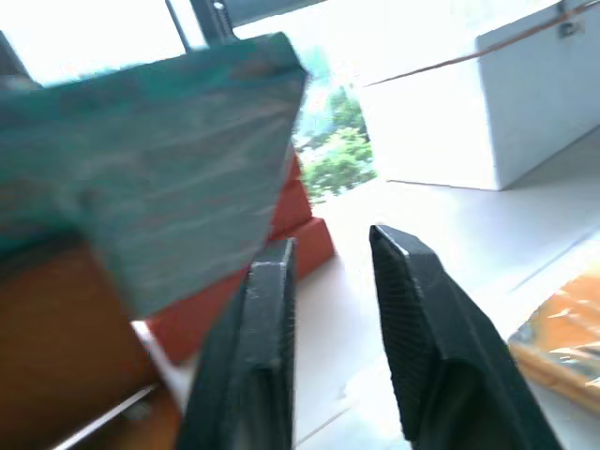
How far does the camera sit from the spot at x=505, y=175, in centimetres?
About 48.6 centimetres.

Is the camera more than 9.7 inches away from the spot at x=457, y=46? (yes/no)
Yes.

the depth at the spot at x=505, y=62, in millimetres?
About 432 millimetres.

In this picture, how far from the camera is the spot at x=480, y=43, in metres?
About 0.425 metres.

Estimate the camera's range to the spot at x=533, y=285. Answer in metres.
About 0.297 metres.

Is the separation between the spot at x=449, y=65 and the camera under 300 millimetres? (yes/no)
No.

